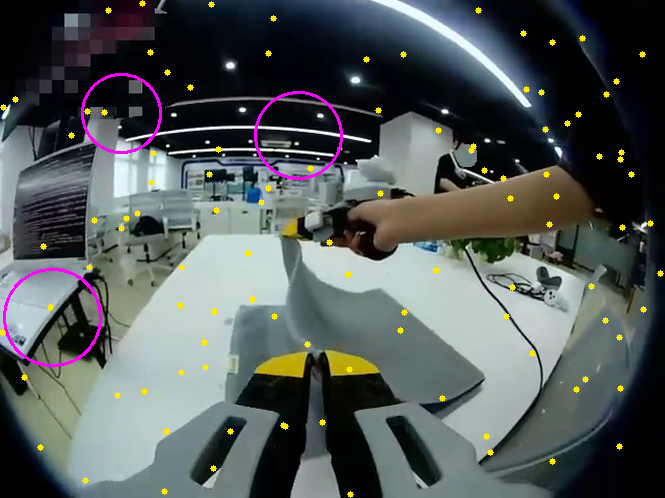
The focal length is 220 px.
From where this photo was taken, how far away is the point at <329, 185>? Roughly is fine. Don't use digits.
three hundred seventy-nine centimetres
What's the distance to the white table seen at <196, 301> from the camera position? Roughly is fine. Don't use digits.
forty-four centimetres
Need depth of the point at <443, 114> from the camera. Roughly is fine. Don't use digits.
three hundred one centimetres
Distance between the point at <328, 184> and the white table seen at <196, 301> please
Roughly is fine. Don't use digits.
three hundred sixty-four centimetres
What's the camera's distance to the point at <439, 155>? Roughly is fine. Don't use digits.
three hundred thirty-seven centimetres
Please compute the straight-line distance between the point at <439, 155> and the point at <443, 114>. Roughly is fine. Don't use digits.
eighty-one centimetres
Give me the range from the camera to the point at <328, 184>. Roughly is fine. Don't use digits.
three hundred eighty-one centimetres
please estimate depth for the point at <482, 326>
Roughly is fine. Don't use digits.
forty-one centimetres
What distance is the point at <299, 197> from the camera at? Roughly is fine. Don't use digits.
two hundred ninety-nine centimetres
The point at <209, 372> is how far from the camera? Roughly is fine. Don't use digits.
twenty-five centimetres
